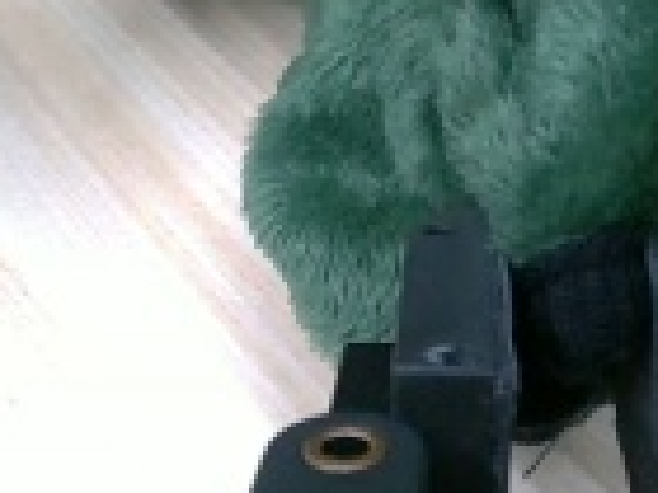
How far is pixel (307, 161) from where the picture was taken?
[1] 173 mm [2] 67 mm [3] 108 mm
3
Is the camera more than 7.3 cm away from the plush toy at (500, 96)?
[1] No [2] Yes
2
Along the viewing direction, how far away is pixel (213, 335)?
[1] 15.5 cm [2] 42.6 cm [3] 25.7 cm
1
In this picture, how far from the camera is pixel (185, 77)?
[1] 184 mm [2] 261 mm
1
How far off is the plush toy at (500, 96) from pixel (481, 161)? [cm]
0.8 cm.
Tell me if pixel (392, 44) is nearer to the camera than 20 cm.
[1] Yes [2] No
1
